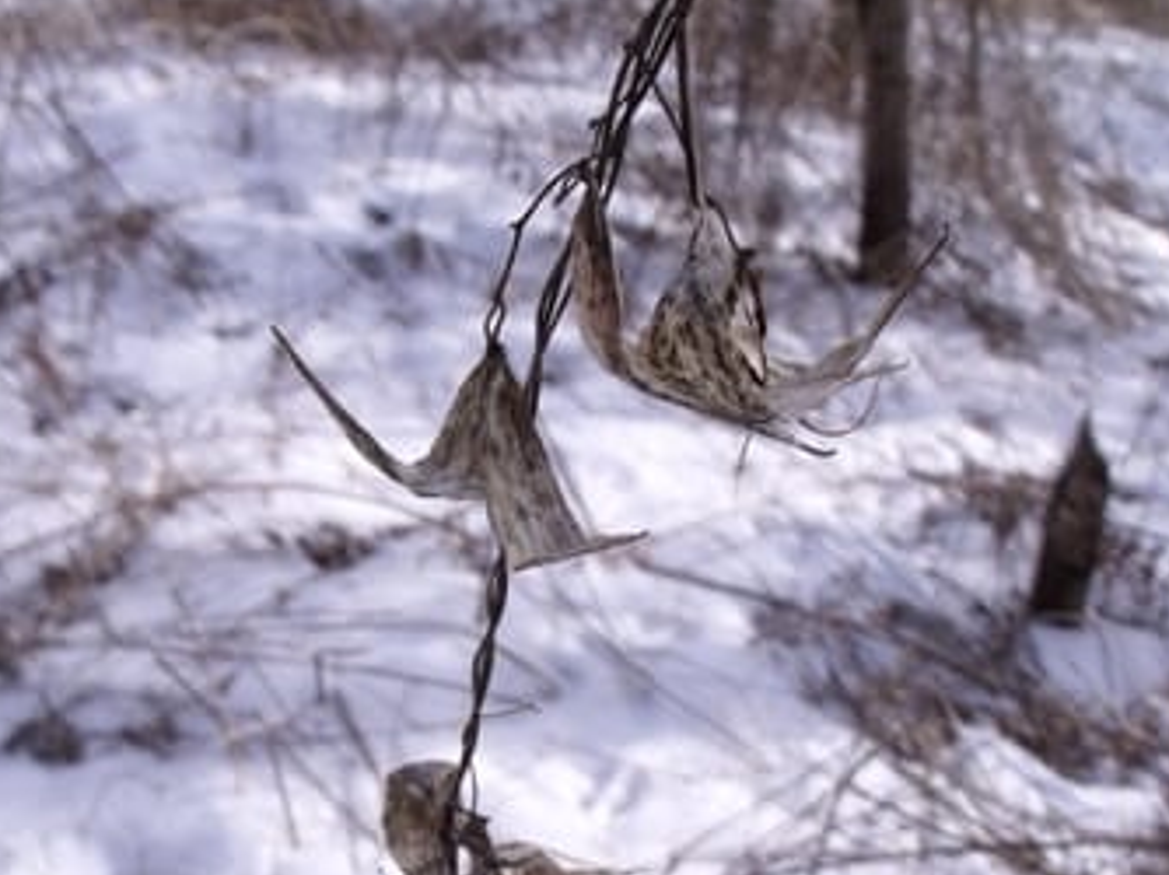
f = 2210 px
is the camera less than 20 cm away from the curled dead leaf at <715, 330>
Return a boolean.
False
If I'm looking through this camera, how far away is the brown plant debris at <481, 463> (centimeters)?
Approx. 40.0 cm
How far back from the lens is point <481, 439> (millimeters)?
Approx. 400 mm
